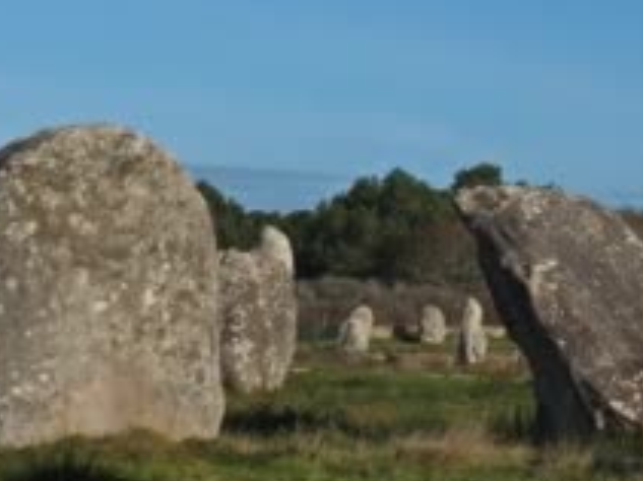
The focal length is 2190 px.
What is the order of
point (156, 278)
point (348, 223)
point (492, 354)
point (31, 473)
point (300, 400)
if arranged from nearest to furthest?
point (31, 473) < point (156, 278) < point (300, 400) < point (492, 354) < point (348, 223)

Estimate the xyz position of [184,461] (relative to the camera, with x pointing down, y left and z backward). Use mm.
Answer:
(1527, 944, -15235)

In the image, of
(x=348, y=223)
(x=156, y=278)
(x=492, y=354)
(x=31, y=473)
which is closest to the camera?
(x=31, y=473)

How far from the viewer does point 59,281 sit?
16280 mm

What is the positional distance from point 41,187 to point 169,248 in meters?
1.15

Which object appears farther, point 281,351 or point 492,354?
point 492,354

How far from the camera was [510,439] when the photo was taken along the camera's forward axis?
17.9m

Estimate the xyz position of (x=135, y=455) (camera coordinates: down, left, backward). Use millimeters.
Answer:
(1491, 1285, -15325)

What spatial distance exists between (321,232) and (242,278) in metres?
45.1

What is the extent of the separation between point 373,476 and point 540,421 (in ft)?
13.3

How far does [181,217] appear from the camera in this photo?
17.2 metres

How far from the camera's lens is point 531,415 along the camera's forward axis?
65.5 ft

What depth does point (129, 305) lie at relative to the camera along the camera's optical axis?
653 inches

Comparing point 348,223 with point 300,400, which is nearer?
point 300,400

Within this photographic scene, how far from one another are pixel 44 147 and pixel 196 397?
2239 millimetres

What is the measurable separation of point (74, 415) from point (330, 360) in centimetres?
1892

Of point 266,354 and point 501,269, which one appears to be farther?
point 266,354

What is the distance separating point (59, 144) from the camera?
1678 cm

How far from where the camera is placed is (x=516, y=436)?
18339 millimetres

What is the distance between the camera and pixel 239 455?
15.5 meters

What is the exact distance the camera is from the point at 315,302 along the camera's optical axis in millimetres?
56316

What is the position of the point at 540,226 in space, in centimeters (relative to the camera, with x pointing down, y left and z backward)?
(-12, -188, -1871)

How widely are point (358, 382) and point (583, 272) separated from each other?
899cm
